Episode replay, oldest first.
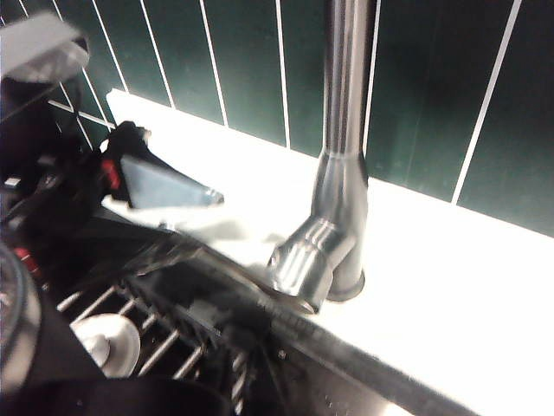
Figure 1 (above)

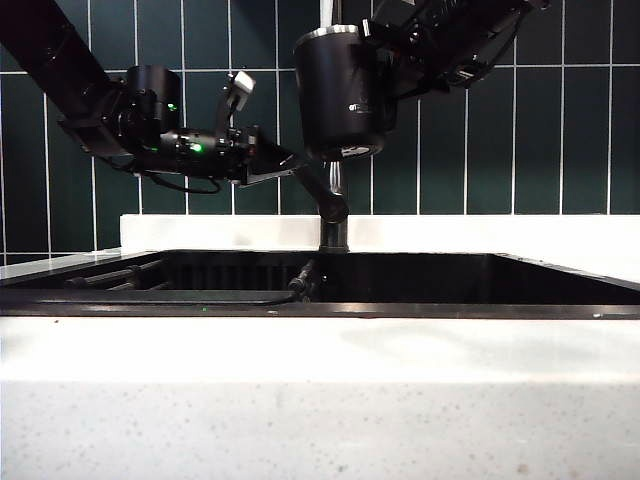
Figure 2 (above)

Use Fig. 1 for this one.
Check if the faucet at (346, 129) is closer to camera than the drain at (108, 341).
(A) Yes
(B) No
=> A
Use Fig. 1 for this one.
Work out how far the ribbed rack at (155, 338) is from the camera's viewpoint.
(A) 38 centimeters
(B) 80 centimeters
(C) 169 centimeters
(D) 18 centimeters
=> A
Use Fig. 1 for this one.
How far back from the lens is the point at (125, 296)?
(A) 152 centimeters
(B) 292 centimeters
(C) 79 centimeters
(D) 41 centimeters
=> D
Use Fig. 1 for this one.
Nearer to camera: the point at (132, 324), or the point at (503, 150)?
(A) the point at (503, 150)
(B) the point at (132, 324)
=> A
